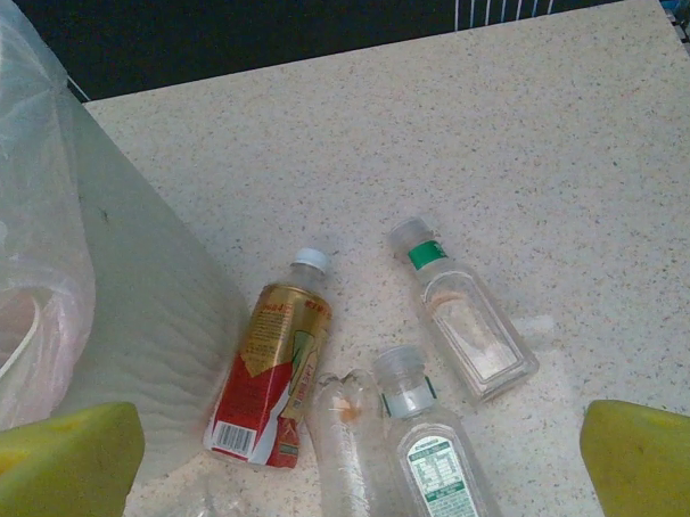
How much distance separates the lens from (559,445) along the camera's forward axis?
1.101 ft

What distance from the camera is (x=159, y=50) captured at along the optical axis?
555 mm

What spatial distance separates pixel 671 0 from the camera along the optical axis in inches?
20.15

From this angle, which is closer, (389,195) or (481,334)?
(481,334)

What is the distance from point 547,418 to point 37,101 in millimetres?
375

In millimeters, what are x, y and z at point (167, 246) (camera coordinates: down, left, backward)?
(-8, 112, -284)

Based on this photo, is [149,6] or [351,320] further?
[149,6]

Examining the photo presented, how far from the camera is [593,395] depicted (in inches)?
13.62

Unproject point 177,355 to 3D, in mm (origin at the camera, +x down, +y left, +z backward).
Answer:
(63, 108, -287)

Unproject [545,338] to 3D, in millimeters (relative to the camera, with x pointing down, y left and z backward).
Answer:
(68, -170, -371)

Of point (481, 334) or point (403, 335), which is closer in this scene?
point (481, 334)

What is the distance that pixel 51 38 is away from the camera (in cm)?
53.5

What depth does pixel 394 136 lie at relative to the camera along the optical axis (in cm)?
49.2

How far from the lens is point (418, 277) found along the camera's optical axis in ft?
1.19

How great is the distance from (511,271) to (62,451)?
1.265ft

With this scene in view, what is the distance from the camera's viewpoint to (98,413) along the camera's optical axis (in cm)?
8.3

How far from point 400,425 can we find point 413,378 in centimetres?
3.6

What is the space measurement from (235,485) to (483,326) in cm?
24.1

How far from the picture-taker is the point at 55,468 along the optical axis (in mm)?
69

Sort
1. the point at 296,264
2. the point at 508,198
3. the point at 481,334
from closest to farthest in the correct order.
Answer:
the point at 481,334 < the point at 296,264 < the point at 508,198

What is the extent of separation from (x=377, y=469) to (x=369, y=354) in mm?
101

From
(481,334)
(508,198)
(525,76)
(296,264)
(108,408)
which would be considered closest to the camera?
(108,408)

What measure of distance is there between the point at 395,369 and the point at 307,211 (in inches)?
7.96
